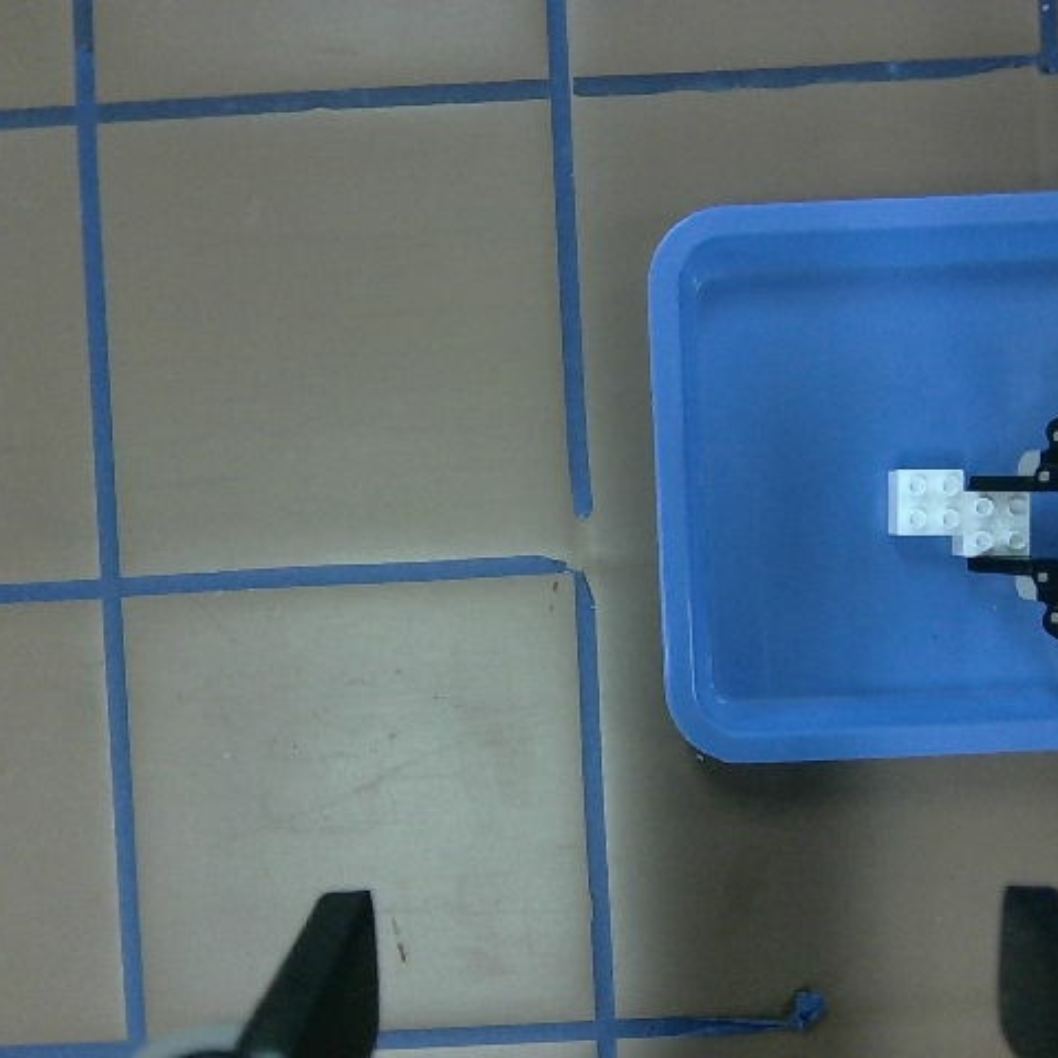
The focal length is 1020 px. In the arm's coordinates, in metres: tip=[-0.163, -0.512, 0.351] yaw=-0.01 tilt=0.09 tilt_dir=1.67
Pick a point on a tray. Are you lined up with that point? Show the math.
Tray: pixel (840, 342)
Spot straight below the gripper: (646, 634)
Gap right in the picture ≈ 0.101 m
Gap up in the picture ≈ 0.148 m
Picture right, in the arm's axes = (cos(yaw), sin(yaw)) = (cos(-0.01), sin(-0.01)) = (1.000, -0.010)
Picture up, in the arm's axes = (-sin(yaw), cos(yaw)) = (0.010, 1.000)
Move = gap right * picture right + gap up * picture up = 0.101 * (1.000, -0.010) + 0.148 * (0.010, 1.000) = (0.102, 0.147) m
Goal = tip + move = (-0.163, -0.512) + (0.102, 0.147) = (-0.061, -0.365) m
Length of the move = sqrt(0.102^2 + 0.147^2) = 0.179 m
Lined up (within 0.02 m)? 0.179 >= 0.02, so no
